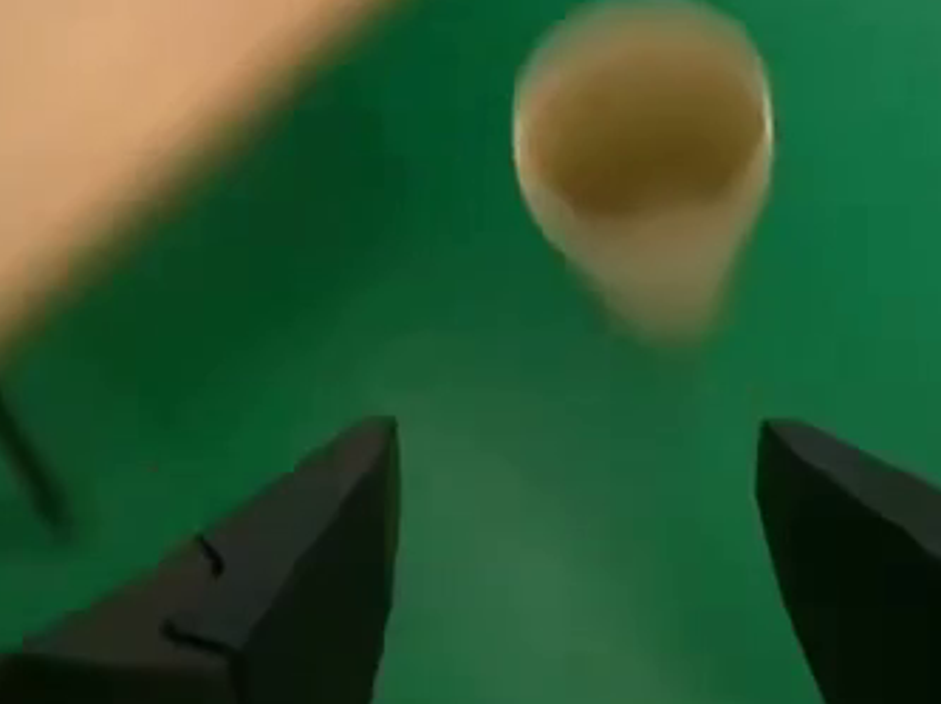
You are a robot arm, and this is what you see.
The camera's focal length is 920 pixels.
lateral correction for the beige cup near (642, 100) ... right
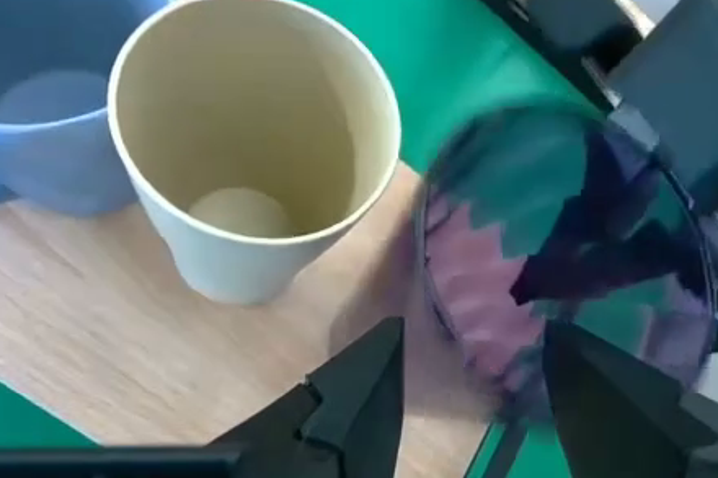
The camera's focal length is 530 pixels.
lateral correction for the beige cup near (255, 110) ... left
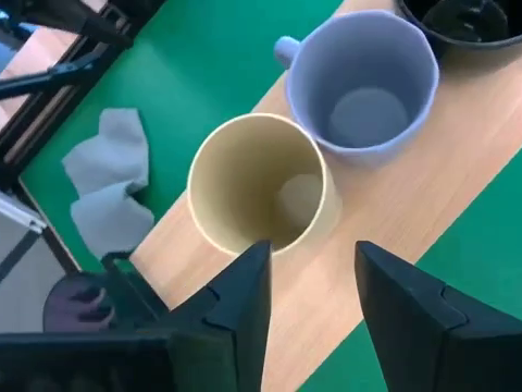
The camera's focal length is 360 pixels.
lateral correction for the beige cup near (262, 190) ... left
